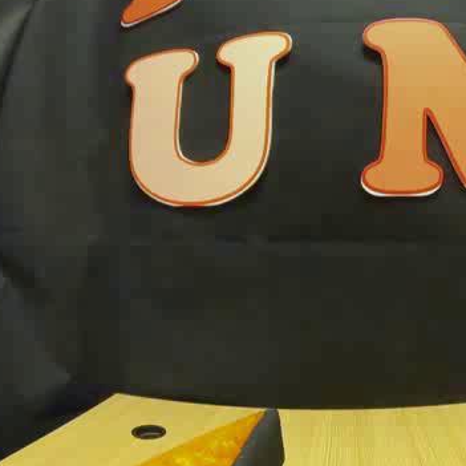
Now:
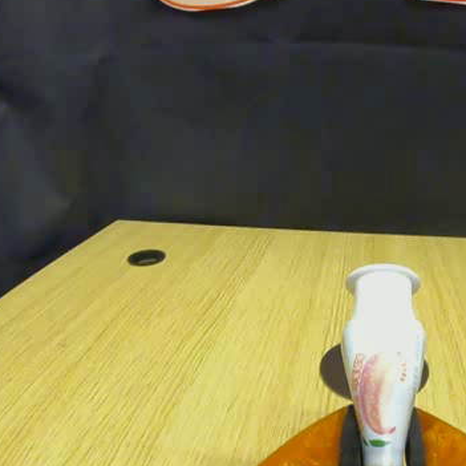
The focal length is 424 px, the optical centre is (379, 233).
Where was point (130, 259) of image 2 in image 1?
[134, 432]
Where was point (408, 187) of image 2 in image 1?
[383, 366]
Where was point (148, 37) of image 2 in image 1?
[134, 226]
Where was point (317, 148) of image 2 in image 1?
[297, 336]
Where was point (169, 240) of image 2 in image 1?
[168, 417]
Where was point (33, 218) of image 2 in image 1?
[38, 384]
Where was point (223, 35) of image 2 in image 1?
[204, 231]
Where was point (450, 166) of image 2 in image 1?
[420, 344]
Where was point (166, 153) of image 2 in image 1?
[159, 337]
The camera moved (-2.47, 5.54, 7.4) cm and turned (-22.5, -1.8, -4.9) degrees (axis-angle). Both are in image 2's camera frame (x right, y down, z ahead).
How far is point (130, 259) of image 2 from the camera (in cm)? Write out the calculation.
Same point in image 1: (134, 432)
Lens distortion: too large to triangulate
Depth ~ 52.6 cm
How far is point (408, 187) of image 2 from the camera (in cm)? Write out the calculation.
Same point in image 1: (383, 366)
Lens distortion: too large to triangulate
Depth ~ 66.0 cm
